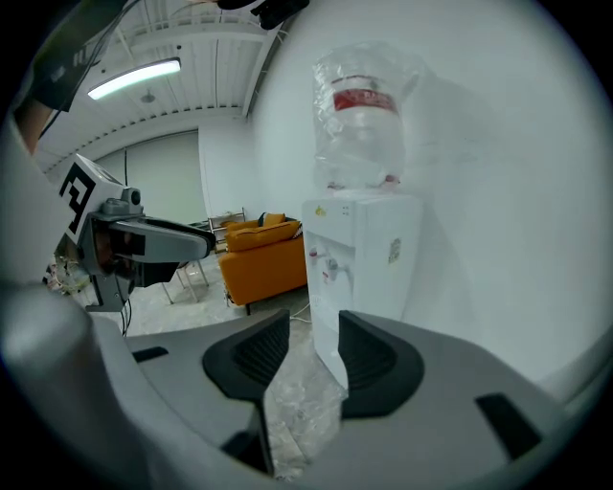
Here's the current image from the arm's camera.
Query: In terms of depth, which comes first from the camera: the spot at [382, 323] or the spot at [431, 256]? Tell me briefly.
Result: The spot at [382, 323] is the nearer one.
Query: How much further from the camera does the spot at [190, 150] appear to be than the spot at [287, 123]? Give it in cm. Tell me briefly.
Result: Around 109.6 centimeters, I think.
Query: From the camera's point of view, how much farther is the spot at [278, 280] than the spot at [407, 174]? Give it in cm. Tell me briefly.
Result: The gap is 65.7 centimeters.
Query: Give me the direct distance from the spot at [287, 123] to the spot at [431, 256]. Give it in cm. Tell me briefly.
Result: Estimated: 142.4 centimeters.
